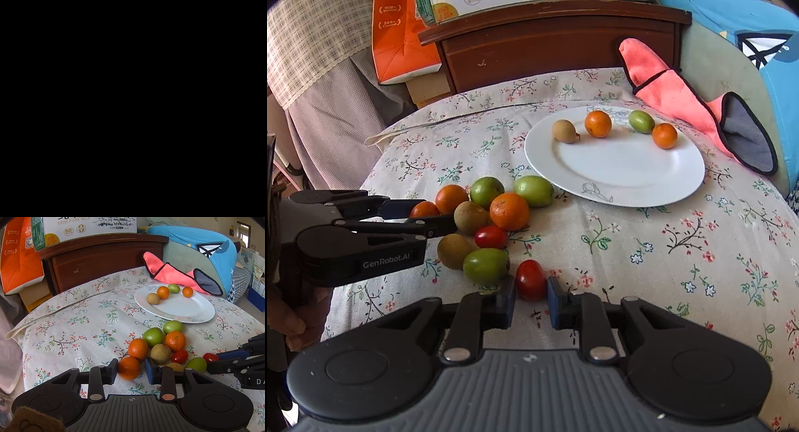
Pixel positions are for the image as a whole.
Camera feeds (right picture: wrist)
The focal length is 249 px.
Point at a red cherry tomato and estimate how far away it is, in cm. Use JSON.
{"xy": [531, 280], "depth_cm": 14.1}
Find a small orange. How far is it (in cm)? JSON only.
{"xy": [424, 209], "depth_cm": 20.7}
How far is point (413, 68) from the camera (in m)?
0.425
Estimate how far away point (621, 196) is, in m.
0.198
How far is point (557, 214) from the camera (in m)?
0.210
